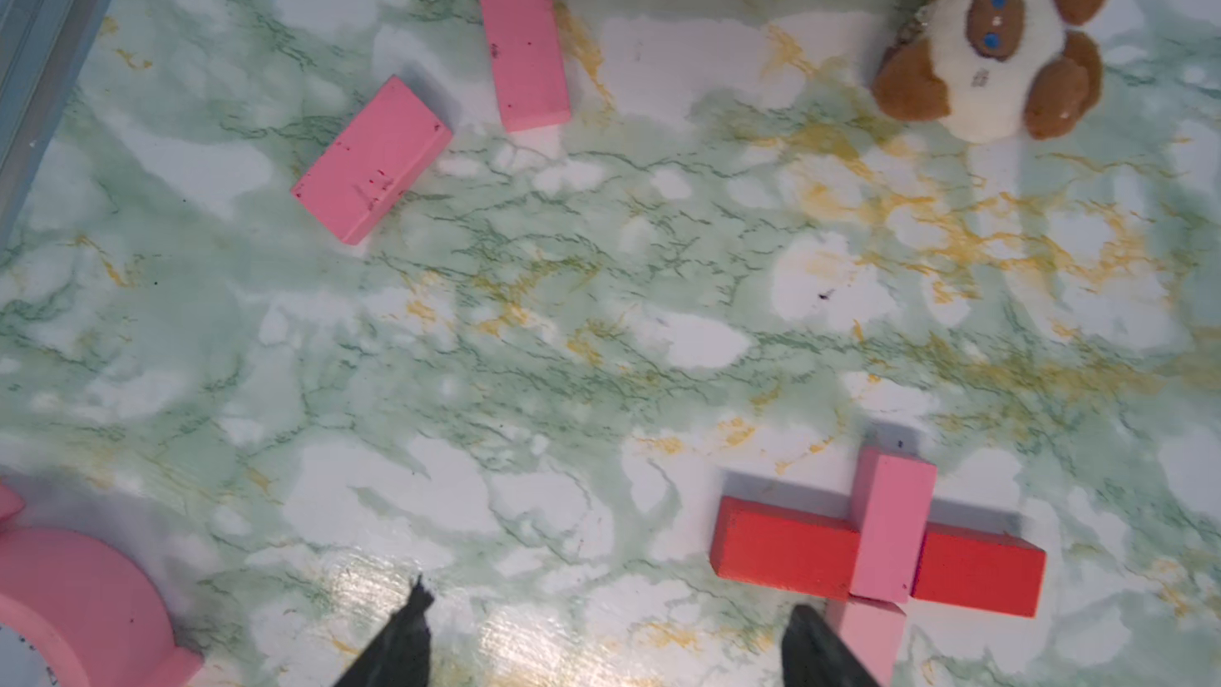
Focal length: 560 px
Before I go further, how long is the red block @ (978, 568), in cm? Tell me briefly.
I make the red block @ (978, 568) about 5.8 cm.

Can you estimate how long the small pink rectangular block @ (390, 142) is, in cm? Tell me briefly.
Best guess, 5.9 cm.

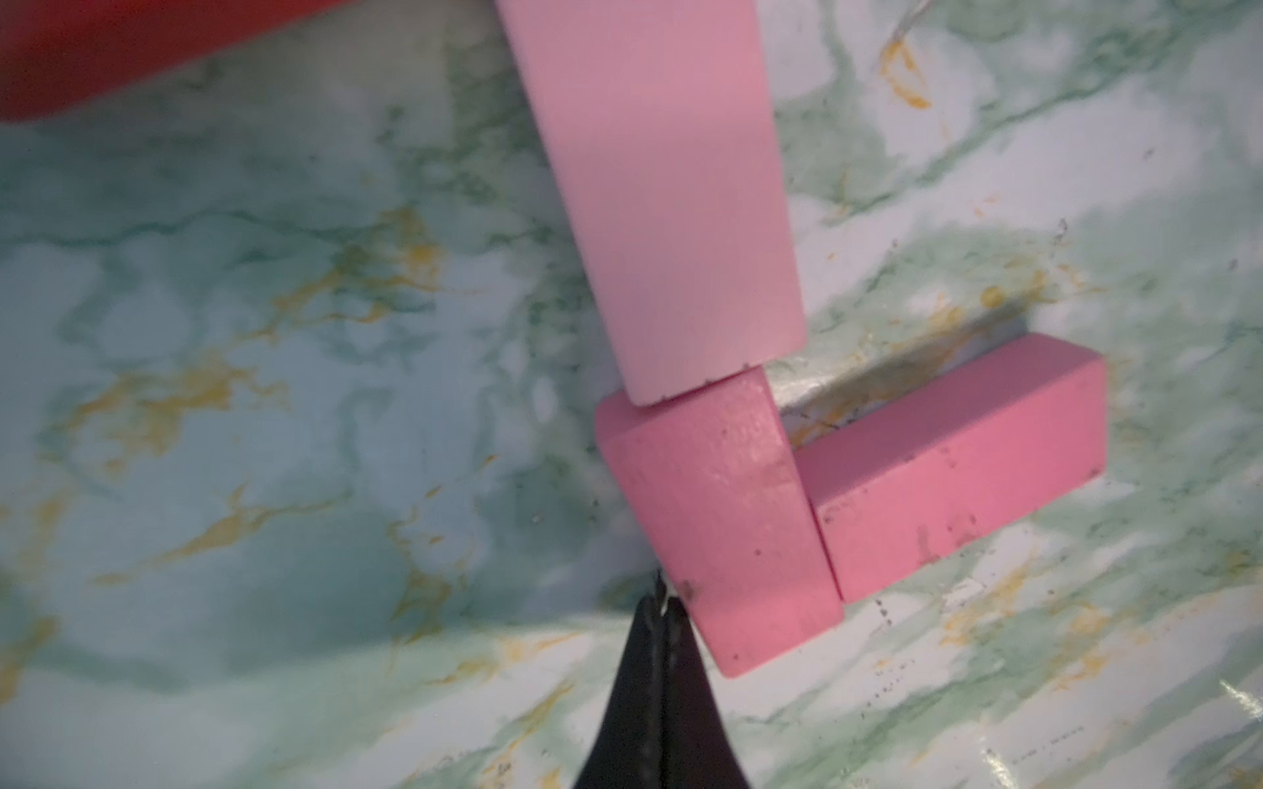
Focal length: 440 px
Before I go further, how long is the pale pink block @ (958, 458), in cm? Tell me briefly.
I make the pale pink block @ (958, 458) about 6.3 cm.

